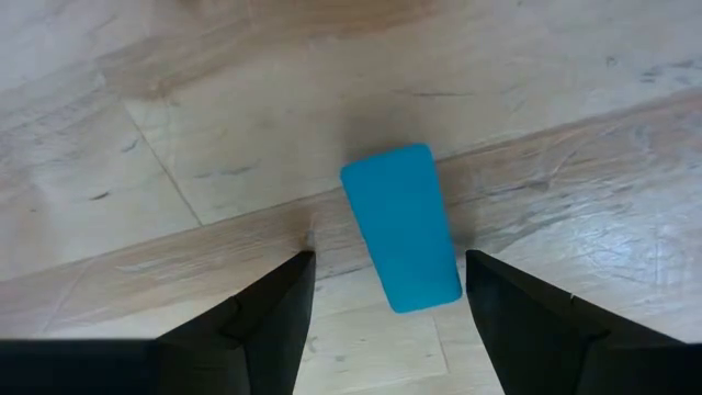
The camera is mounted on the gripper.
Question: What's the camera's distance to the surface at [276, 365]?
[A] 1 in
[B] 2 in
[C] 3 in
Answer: C

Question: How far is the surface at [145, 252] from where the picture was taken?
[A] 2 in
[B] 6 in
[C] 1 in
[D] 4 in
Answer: D

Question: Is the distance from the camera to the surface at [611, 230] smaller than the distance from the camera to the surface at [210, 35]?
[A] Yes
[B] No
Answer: B

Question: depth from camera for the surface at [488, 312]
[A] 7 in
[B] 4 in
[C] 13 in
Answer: B

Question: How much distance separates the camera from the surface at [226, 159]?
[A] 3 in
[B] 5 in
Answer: A

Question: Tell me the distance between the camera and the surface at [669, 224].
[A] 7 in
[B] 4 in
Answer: B

